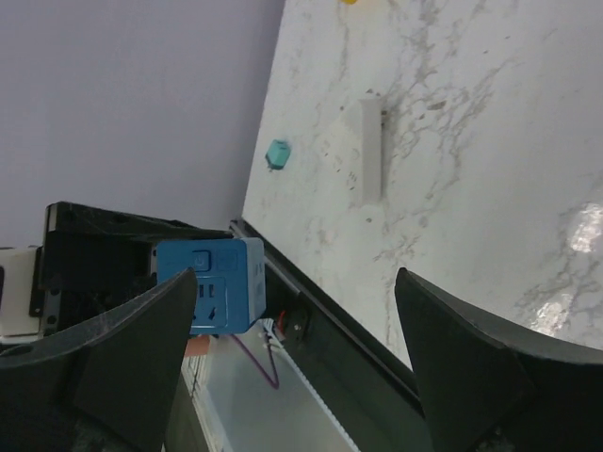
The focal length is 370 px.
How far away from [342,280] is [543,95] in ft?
1.105

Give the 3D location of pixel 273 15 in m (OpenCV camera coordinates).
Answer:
(-0.058, -0.465, 0.805)

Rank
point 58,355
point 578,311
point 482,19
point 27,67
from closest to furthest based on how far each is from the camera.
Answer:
point 58,355, point 578,311, point 482,19, point 27,67

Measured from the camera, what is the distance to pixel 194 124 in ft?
2.657

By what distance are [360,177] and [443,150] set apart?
0.106 m

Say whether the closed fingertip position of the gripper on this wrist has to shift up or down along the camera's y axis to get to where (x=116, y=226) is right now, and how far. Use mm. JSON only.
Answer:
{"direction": "up", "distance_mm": 21}

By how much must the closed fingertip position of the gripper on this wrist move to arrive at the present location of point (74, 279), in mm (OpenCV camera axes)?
(-161, 17, 115)

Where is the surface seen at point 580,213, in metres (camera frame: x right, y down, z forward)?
(0.229, -0.011, 0.298)

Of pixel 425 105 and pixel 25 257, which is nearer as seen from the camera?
pixel 25 257

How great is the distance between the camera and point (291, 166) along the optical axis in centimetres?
69.5

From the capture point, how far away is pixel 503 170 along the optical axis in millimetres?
353

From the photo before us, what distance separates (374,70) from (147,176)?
21.05 inches

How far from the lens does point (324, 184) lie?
602 mm

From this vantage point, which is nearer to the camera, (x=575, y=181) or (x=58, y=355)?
(x=58, y=355)

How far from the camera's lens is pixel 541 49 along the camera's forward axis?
33.0 centimetres

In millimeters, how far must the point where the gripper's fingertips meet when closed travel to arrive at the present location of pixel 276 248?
588

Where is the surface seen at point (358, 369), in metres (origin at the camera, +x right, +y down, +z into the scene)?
(0.080, 0.196, 0.505)

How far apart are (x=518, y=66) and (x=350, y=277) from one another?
0.325m

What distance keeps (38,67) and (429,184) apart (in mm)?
692

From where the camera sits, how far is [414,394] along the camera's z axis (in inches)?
17.03

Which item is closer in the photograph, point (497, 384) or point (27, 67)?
point (497, 384)

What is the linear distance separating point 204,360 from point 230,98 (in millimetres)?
715

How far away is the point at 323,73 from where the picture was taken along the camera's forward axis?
623 mm

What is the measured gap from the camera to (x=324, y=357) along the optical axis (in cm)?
56.9

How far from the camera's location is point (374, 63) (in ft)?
1.695

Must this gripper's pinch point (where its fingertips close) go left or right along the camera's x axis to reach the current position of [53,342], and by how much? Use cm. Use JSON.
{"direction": "left", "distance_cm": 5.3}

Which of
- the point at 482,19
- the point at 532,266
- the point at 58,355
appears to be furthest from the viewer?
the point at 482,19
